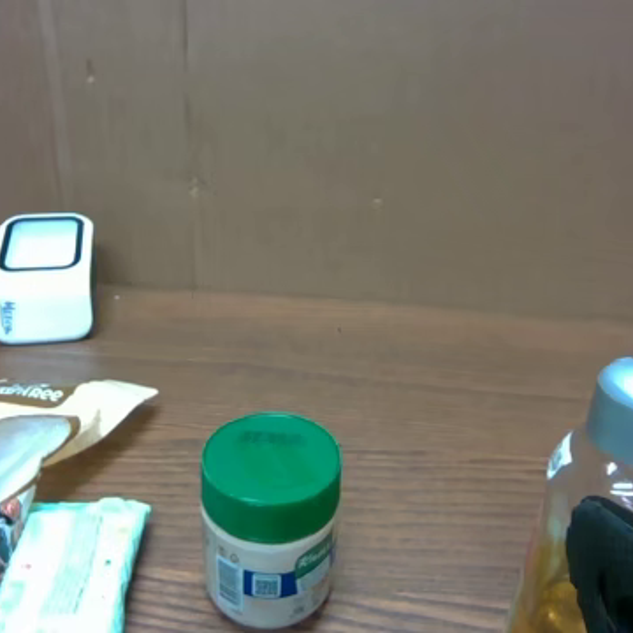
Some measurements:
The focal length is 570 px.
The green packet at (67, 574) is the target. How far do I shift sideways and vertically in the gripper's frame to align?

110 mm left, 155 mm down

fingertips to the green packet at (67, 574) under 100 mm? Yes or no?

no

